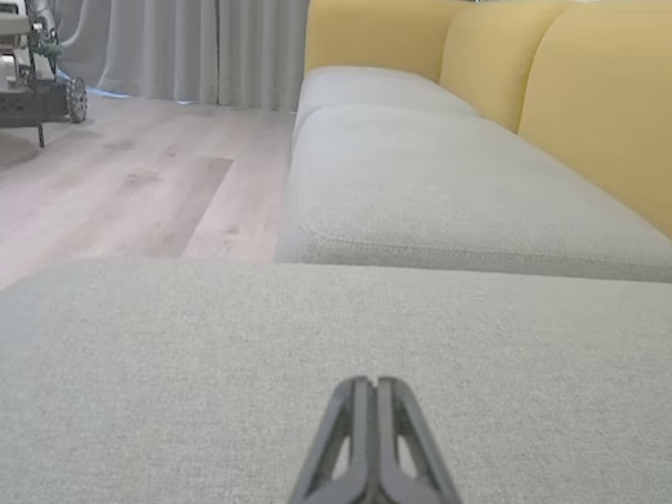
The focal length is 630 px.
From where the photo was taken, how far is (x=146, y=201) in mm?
1924

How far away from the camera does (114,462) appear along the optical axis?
0.321m

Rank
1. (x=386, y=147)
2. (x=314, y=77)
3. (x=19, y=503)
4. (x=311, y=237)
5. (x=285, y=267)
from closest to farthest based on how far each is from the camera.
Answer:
(x=19, y=503)
(x=285, y=267)
(x=311, y=237)
(x=386, y=147)
(x=314, y=77)

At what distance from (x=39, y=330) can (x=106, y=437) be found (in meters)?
0.153

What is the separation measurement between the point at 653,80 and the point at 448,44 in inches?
67.52

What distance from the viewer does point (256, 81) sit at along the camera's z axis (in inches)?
143.83

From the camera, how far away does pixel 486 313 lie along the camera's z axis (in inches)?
19.29

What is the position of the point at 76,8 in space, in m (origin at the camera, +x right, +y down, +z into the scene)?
(-1.386, -1.304, 3.517)

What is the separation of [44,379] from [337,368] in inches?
7.14

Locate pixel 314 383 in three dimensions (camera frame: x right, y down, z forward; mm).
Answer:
(-14, 81, 387)

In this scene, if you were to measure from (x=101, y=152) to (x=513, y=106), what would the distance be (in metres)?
1.502

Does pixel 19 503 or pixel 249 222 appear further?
pixel 249 222

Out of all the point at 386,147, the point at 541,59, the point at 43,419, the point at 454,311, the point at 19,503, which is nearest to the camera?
the point at 19,503

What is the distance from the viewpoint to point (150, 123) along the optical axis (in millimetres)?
2986

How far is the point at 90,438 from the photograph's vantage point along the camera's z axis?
0.336m

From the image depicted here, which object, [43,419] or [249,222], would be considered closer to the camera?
[43,419]

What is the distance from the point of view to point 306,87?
7.836 ft

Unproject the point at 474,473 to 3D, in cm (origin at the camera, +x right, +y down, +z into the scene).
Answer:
(7.2, 11.6, 32.1)

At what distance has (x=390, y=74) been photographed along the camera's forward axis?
2363 millimetres

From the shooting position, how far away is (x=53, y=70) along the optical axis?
2.846 m

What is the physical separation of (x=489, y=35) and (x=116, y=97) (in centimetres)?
228.5

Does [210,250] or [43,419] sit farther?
[210,250]

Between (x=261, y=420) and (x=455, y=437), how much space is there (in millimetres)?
109
